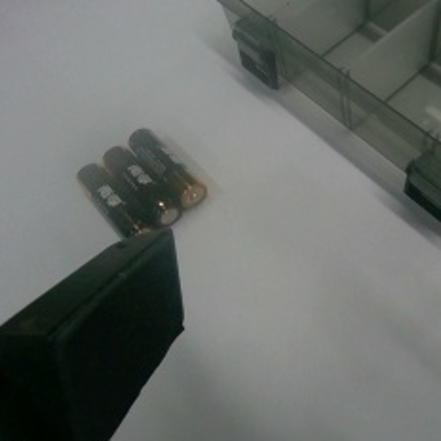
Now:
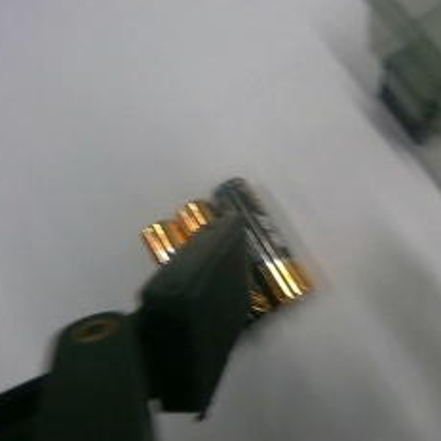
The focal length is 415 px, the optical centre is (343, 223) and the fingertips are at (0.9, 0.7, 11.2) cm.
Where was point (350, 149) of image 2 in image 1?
[228, 103]
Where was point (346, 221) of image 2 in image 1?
[229, 147]
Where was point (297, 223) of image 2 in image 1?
[192, 153]
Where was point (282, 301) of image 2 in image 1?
[181, 198]
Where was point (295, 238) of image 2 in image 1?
[190, 161]
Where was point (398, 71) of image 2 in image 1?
[241, 36]
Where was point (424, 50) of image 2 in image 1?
[251, 15]
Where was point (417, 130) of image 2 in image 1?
[269, 78]
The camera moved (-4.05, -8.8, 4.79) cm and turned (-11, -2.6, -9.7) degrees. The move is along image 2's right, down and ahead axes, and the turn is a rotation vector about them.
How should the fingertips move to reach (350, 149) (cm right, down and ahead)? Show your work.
Match in image 1: (228, 103)
Lens distortion: small
With the camera's turn undone = (228, 103) rotated by (11, 2.6, 9.7) degrees = (270, -5)
Shift in y = -5 - 149 = -154 px
Pixels from centre = -5 - 223 = -228 px
Depth = (focal length · move down - pixels from centre · move ahead) / shift = (415 · (-8.8) - (-228) · 4.79) / (-154) = (-3652 - (-1092.12)) / (-154) = -2559.88 / (-154) = 16.6 cm
Right of the camera = (x - centre x) · depth / focal length = (350 - 343) · 16.6 / 415 = 0.3 cm
Down from the camera = (y - centre y) · depth / focal length = (149 - 223) · 16.6 / 415 = -3.0 cm
From the fingertips = (right, down, depth) - fingertips = (0.3, -3.0, 16.6) - (0.9, 0.7, 11.2) = (-0.6, -3.7, 5.4) cm
Would closing now pinch that exact spot? no
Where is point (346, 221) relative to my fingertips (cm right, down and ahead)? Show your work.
Match in image 1: (229, 147)
Lens distortion: small
With the camera's turn undone = (229, 147) rotated by (11, 2.6, 9.7) degrees = (265, 44)
Shift in y = 44 - 221 = -177 px
Pixels from centre = 44 - 223 = -179 px
Depth = (focal length · move down - pixels from centre · move ahead) / shift = (415 · (-8.8) - (-179) · 4.79) / (-177) = (-3652 - (-857.41)) / (-177) = -2794.59 / (-177) = 15.8 cm
Right of the camera = (x - centre x) · depth / focal length = (346 - 343) · 15.8 / 415 = 0.1 cm
Down from the camera = (y - centre y) · depth / focal length = (221 - 223) · 15.8 / 415 = -0.1 cm
From the fingertips = (right, down, depth) - fingertips = (0.1, -0.1, 15.8) - (0.9, 0.7, 11.2) = (-0.8, -0.8, 4.6) cm
Would closing now pinch that exact spot? no
